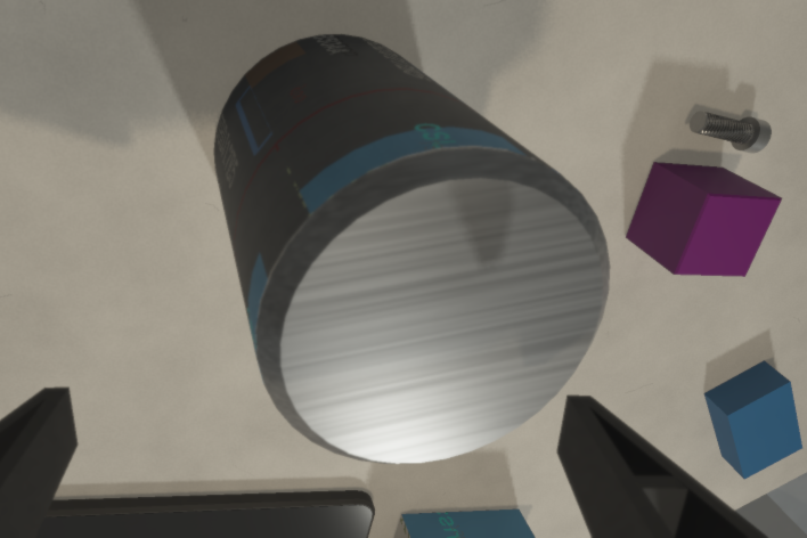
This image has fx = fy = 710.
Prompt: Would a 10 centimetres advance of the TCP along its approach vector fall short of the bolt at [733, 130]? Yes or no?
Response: yes

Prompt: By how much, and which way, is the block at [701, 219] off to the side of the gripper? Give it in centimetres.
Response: 12.8 centimetres to the right, approximately.

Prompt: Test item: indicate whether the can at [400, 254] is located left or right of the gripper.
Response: I'd say right.

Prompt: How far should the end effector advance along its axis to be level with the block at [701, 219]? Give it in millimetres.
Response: 121 millimetres.

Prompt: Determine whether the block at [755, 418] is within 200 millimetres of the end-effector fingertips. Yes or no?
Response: no

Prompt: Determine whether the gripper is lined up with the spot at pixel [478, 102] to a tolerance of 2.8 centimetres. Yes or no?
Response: no

